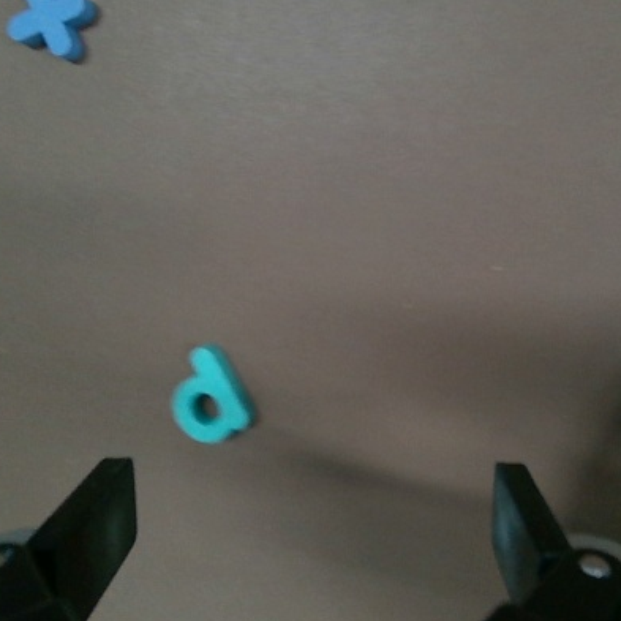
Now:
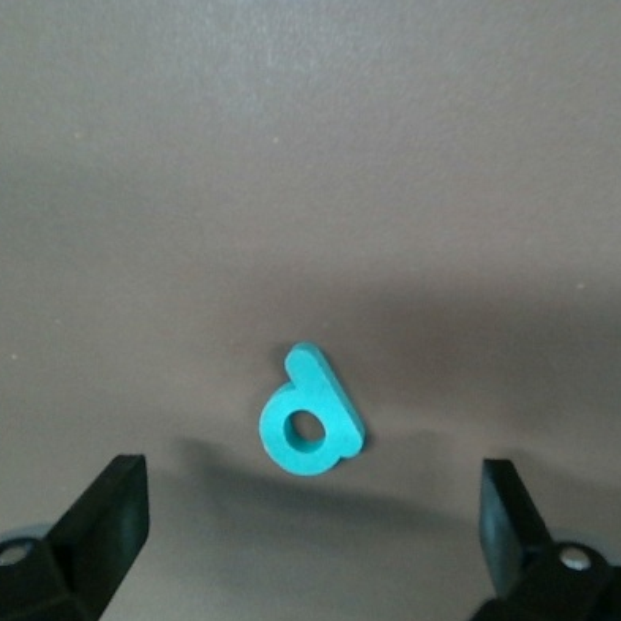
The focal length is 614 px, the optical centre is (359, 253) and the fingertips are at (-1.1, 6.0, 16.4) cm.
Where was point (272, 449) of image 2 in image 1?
[179, 420]
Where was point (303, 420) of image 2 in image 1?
[204, 401]
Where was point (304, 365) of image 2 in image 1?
[205, 360]
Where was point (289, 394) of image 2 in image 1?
[193, 380]
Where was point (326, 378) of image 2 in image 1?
[223, 371]
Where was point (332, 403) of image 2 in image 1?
[227, 390]
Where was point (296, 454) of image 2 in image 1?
[198, 425]
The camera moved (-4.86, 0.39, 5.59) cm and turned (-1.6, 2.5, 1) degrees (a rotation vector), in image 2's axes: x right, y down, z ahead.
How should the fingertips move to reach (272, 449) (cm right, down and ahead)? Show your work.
Match in image 1: (179, 420)
Lens distortion: small
With the camera's turn undone = (179, 420) rotated by (1.6, -2.5, -1) degrees = (154, 407)
Shift in x = 154 − 272 = -118 px
Pixels from centre = 154 − 359 = -205 px
Depth = (focal length × move right − pixels from centre × move ahead) ÷ shift = (614 × (-4.86) − (-205) × 5.59) ÷ (-118) = (-2984.04 − (-1145.95)) ÷ (-118) = -1838.09 ÷ (-118) = 15.6 cm
Right of the camera = (x − centre x) × depth ÷ focal length = (272 − 359) × 15.6 ÷ 614 = -2.2 cm
Down from the camera = (y − centre y) × depth ÷ focal length = (449 − 253) × 15.6 ÷ 614 = 5.0 cm
From the fingertips = (right, down, depth) − fingertips = (-2.2, 5.0, 15.6) − (-1.1, 6.0, 16.4) = (-1.1, -1.0, -0.8) cm
If I closed now, would that point be between the fingertips? maybe
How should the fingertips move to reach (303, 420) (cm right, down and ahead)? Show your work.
Match in image 1: (204, 401)
Lens distortion: small
With the camera's turn undone = (204, 401) rotated by (1.6, -2.5, -1) degrees = (179, 388)
Shift in x = 179 − 303 = -124 px
Pixels from centre = 179 − 359 = -180 px
Depth = (focal length × move right − pixels from centre × move ahead) ÷ shift = (614 × (-4.86) − (-180) × 5.59) ÷ (-124) = (-2984.04 − (-1006.2)) ÷ (-124) = -1977.84 ÷ (-124) = 16.0 cm
Right of the camera = (x − centre x) × depth ÷ focal length = (303 − 359) × 16.0 ÷ 614 = -1.5 cm
Down from the camera = (y − centre y) × depth ÷ focal length = (420 − 253) × 16.0 ÷ 614 = 4.4 cm
From the fingertips = (right, down, depth) − fingertips = (-1.5, 4.4, 16.0) − (-1.1, 6.0, 16.4) = (-0.4, -1.6, -0.4) cm
If I closed now, would that point be between the fingertips? maybe
